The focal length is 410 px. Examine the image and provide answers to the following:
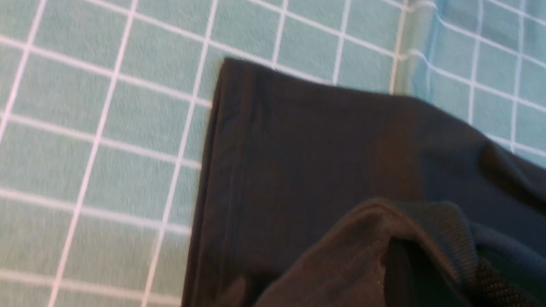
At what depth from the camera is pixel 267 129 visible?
0.270 metres

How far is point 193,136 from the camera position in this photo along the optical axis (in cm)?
25.6

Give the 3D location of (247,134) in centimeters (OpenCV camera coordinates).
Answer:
(-1.7, -1.2, 26.5)

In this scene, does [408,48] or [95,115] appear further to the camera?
[408,48]

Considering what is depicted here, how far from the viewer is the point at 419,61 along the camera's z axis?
0.320m

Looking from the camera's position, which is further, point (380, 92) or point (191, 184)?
point (380, 92)

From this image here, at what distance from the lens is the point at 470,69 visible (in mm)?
338

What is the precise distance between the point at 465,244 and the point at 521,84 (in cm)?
32.4

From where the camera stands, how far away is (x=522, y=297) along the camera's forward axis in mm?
74

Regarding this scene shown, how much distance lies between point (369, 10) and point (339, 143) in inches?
4.36

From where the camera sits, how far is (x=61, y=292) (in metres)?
0.221

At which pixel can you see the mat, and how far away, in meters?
[89,130], 0.237 meters

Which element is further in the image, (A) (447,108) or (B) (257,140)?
(A) (447,108)

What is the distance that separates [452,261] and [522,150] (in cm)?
30.7

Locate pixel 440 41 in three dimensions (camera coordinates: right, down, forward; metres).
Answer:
(0.133, -0.089, 0.332)

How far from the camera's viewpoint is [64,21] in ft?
0.792

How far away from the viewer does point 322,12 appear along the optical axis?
0.986 feet
